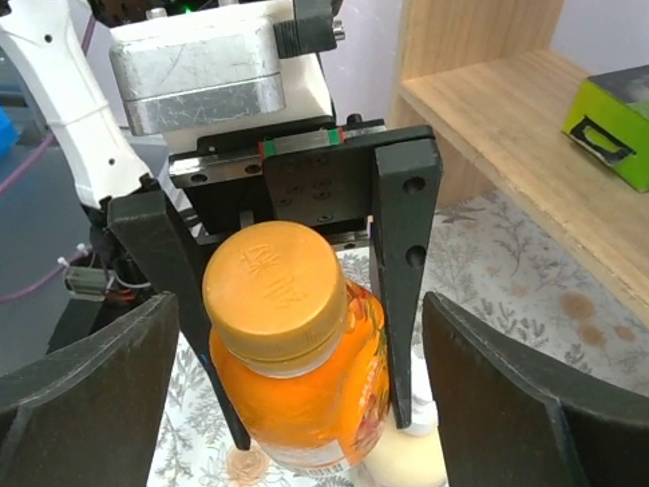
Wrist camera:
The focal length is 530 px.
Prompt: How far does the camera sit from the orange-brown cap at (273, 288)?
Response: 0.139 m

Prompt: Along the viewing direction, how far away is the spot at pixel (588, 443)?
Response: 0.062 m

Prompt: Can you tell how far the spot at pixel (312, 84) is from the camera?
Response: 0.170 m

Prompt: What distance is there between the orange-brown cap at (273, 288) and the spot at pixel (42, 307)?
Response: 0.568 m

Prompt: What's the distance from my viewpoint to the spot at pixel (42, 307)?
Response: 0.604 m

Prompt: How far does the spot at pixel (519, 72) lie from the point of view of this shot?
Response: 0.562 m

